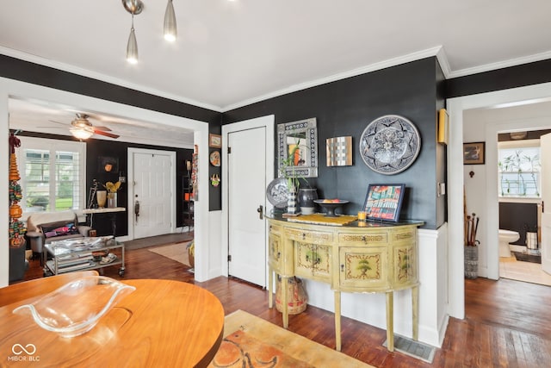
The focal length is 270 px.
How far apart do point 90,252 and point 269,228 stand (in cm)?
265

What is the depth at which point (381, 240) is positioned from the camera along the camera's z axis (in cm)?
203

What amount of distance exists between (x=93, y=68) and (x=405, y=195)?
3.07 m

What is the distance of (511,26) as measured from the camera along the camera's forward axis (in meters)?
1.85

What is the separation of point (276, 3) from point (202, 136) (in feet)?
7.46

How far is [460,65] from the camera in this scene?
2434mm

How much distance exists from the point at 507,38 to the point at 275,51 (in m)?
1.75

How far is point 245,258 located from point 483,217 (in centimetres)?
325

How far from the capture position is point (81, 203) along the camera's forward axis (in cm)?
548

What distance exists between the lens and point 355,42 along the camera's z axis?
208 cm

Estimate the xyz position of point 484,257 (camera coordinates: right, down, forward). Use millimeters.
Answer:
(2821, 989, 3611)

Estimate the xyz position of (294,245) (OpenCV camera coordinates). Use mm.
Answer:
(166, 548, 2396)

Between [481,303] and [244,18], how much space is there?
3535mm

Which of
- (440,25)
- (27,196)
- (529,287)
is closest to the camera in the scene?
(440,25)

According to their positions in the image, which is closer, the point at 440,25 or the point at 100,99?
the point at 440,25

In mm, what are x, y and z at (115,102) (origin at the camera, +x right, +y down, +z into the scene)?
(-1654, -847, 2768)

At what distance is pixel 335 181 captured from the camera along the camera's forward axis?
8.97 ft

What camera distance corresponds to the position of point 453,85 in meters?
2.58

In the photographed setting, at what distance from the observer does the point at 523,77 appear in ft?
7.50

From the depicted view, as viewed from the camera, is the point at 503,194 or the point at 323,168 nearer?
the point at 323,168

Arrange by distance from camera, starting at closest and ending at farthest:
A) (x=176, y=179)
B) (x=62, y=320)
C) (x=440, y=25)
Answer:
(x=62, y=320) < (x=440, y=25) < (x=176, y=179)

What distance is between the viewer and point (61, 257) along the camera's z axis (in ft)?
11.2

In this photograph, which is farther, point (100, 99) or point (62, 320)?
point (100, 99)
